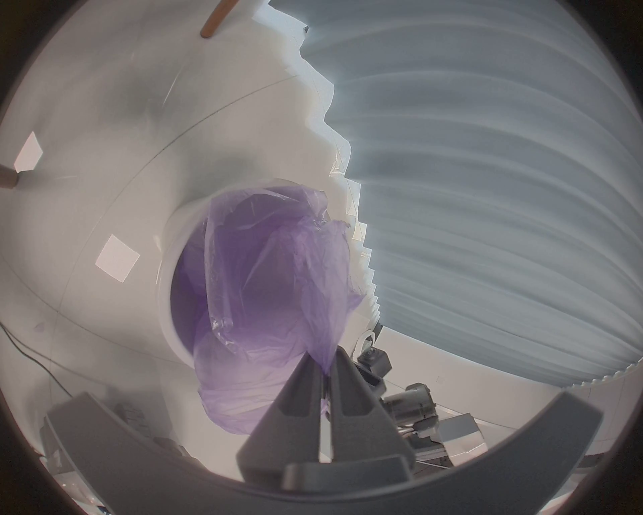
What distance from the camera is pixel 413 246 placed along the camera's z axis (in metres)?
0.706

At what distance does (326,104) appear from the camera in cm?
41.5

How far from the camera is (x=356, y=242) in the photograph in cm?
87.3

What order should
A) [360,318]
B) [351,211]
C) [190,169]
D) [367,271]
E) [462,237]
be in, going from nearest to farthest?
1. [190,169]
2. [462,237]
3. [351,211]
4. [367,271]
5. [360,318]

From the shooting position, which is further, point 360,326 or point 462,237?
point 360,326

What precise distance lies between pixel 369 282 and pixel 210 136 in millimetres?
1131

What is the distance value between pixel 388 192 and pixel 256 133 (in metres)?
0.482

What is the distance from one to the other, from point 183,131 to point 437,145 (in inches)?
23.46

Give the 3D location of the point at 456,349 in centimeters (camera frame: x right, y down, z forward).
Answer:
(126.3, 85.3, 125.7)

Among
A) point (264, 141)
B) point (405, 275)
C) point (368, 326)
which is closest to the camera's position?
point (264, 141)

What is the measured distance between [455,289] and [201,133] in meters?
1.086

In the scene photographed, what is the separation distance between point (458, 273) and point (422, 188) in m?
0.441

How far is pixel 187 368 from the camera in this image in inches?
12.31

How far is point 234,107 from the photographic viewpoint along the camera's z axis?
0.258 metres

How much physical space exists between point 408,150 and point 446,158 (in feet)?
0.371

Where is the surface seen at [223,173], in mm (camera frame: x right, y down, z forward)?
(-196, -169, 296)

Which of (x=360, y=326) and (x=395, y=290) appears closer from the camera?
(x=395, y=290)

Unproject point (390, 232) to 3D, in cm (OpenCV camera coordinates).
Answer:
(30.1, -11.3, 72.7)

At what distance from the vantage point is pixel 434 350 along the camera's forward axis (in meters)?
1.550

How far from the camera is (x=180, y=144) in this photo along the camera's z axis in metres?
0.212

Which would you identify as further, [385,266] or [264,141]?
[385,266]

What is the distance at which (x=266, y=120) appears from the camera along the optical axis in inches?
12.67

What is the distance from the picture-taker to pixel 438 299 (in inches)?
34.45
